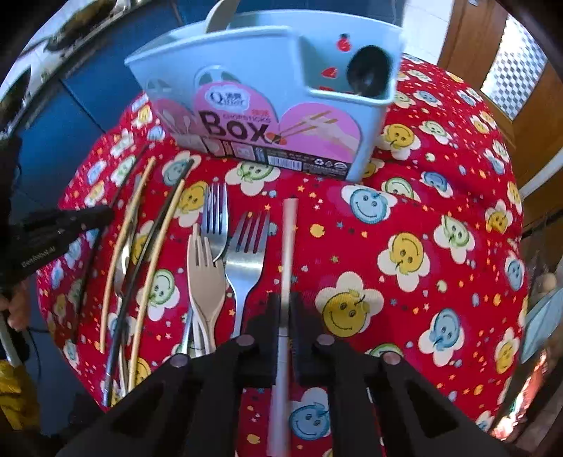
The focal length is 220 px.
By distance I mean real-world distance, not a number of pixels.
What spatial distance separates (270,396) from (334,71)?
0.223 meters

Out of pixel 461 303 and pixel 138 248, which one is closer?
pixel 461 303

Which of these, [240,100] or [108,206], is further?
[108,206]

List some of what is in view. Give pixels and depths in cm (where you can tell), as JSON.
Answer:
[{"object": "wooden door", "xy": [520, 70]}, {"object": "beige plastic fork", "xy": [204, 277], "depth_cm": 12.5}, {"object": "red smiley tablecloth", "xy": [439, 229], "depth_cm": 12.4}, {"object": "black chopstick", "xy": [154, 229], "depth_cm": 15.1}, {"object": "white chopstick", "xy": [289, 246], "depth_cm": 13.3}, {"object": "dark spoon", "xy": [368, 75], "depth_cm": 10.0}]

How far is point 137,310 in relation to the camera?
0.441ft

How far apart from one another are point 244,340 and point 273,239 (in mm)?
75

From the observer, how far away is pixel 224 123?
0.127m

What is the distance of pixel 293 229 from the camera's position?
0.137 meters

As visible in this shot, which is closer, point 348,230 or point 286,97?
point 286,97

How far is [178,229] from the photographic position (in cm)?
15.0

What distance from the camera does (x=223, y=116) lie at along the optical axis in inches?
4.77

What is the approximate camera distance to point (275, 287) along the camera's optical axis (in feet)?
0.422

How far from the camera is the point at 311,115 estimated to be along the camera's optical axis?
10.4 cm

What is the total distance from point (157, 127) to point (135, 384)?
28.5 cm

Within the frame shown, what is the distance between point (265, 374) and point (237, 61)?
0.139 metres

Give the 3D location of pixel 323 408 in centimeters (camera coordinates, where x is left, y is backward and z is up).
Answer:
(-2.5, -10.1, -9.9)

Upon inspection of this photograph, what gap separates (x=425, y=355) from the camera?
10.2cm

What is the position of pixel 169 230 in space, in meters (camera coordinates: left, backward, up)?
(0.088, -0.151, 0.011)
